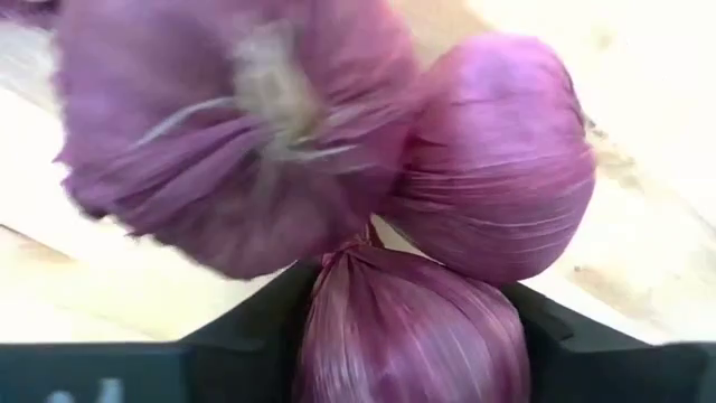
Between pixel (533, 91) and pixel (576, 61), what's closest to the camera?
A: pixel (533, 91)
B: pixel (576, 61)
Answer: A
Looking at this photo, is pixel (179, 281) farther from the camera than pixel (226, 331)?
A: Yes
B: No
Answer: A
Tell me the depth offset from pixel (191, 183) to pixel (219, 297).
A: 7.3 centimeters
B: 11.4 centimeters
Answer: A
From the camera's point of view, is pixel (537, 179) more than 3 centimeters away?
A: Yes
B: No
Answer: A
